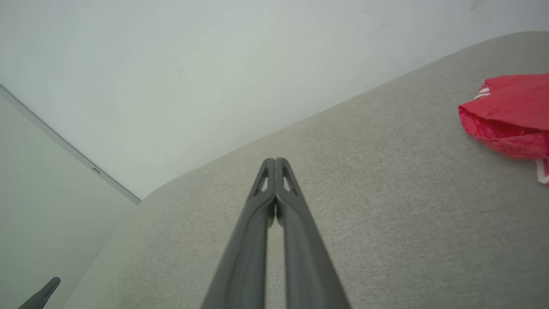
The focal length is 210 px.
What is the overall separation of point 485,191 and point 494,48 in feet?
1.017

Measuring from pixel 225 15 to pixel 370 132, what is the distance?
477mm

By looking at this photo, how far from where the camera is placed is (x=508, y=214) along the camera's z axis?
0.161 m

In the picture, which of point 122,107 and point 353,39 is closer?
point 353,39

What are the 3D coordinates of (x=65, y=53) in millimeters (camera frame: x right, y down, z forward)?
(-699, -331, 672)

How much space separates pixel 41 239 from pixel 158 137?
2.284 feet

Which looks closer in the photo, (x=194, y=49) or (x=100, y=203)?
(x=194, y=49)

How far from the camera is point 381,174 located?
252 mm

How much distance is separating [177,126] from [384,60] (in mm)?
701

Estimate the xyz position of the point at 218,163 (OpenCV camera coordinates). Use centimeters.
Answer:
(-14.8, 3.1, 57.2)

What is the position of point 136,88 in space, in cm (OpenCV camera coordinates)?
(-46.6, -21.9, 70.7)

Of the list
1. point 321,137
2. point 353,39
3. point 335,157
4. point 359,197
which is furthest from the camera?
point 353,39

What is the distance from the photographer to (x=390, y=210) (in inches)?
8.46

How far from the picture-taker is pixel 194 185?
54.1cm

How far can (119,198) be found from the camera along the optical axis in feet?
3.417

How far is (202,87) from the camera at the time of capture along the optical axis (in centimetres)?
66.7

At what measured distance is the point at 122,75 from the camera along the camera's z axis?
68.7 centimetres

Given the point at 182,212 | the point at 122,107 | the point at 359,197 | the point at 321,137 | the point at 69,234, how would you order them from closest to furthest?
the point at 359,197 < the point at 321,137 < the point at 182,212 < the point at 122,107 < the point at 69,234

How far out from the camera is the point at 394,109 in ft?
1.089

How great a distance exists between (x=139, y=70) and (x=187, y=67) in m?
0.175

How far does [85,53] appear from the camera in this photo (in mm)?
660

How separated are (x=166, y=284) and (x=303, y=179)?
26.3 cm

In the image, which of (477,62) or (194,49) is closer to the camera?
(477,62)
